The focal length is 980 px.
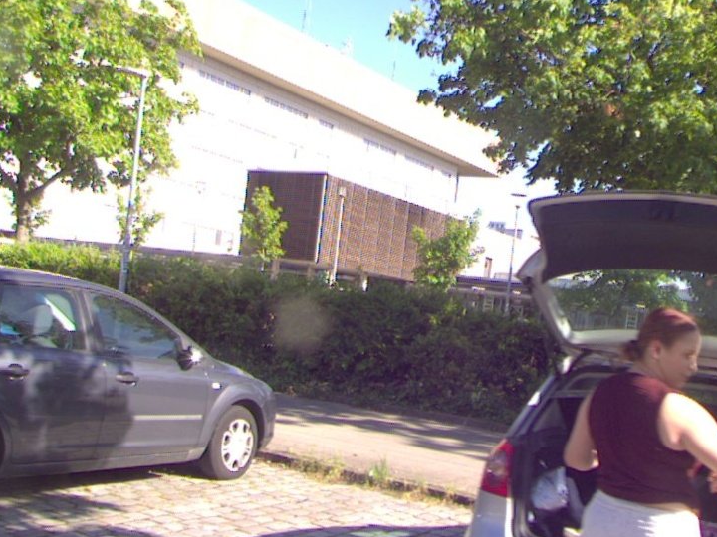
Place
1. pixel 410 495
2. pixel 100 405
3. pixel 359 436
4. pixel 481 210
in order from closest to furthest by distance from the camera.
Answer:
pixel 100 405, pixel 410 495, pixel 359 436, pixel 481 210

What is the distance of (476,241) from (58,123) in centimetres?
1974

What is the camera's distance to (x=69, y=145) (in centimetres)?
1964

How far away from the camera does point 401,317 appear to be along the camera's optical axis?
1424 cm

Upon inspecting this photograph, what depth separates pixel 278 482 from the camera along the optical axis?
27.4 feet

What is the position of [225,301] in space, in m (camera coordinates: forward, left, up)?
(15.93, 2.11, -0.53)

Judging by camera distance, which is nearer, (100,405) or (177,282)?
(100,405)

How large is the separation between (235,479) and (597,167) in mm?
7834

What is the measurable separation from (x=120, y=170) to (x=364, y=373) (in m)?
10.9

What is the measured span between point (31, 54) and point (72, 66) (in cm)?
96

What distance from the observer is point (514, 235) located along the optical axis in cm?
3371

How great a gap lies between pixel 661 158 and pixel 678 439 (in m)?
9.58

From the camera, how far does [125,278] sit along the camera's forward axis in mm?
16225

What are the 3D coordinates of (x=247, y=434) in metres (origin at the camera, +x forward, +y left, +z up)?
(8.15, 0.92, -1.33)

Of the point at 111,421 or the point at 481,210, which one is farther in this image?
the point at 481,210

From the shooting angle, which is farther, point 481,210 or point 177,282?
point 481,210

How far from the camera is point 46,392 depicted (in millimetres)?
6390

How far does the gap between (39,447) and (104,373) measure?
661 mm

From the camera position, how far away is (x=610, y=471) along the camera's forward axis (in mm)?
3262

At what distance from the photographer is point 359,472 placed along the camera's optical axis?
878 cm

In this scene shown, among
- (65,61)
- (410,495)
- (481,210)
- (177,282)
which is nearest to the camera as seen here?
(410,495)

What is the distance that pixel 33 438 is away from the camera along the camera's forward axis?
632cm

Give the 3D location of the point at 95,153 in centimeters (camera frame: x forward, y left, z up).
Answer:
(1905, 494, 206)
